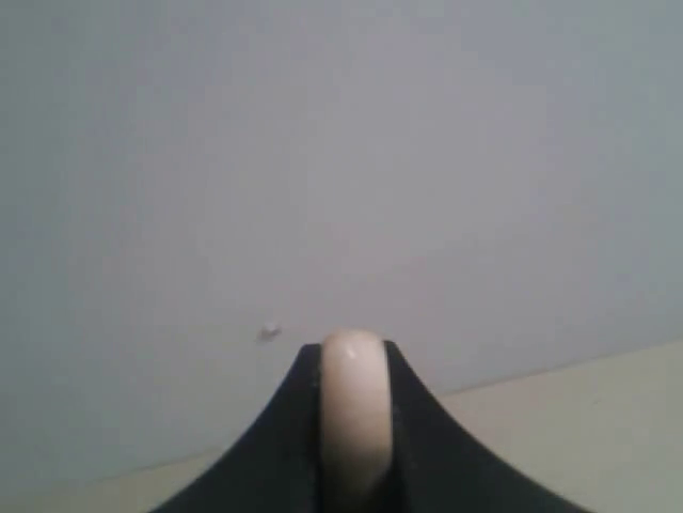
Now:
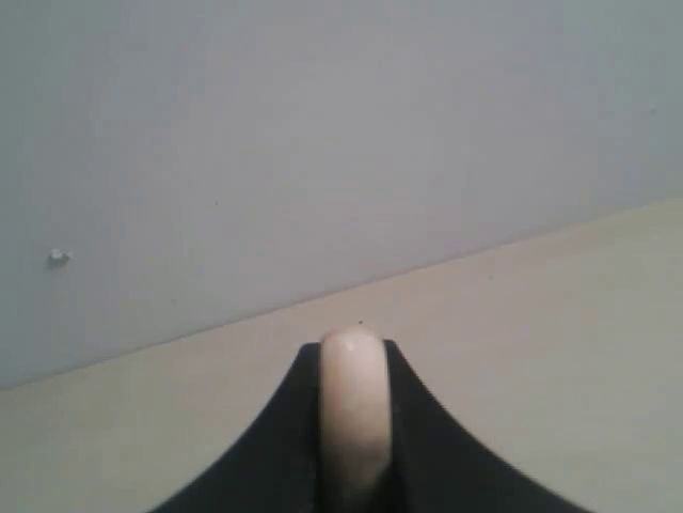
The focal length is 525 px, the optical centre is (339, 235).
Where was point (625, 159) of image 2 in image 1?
out of view
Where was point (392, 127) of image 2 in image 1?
[609, 224]
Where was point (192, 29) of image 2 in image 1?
[433, 138]
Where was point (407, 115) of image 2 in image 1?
[625, 214]
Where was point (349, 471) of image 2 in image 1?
moved
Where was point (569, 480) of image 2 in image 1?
out of view
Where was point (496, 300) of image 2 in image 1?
out of view
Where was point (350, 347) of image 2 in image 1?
moved
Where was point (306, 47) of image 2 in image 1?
[536, 153]
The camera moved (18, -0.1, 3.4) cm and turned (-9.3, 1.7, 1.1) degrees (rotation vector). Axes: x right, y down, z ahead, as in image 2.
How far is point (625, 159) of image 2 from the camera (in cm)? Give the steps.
Match in image 1: out of view, so can't triangulate
Depth ≈ 42.8 cm
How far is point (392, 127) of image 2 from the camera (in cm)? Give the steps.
Match in image 1: (609, 224)
Lens distortion: small
With the camera's turn undone = (609, 224) rotated by (9.3, -1.7, -1.1) degrees = (593, 133)
Parallax in x = 593 - 392 = 201 px
Pixels from centre = 593 - 339 = 254 px
Depth = (focal length × move right - pixels from centre × move ahead) / parallax = (525 × 18 - 254 × 3.4) / 201 = (9450 - 863.6) / 201 = 8586.4 / 201 = 42.7 cm
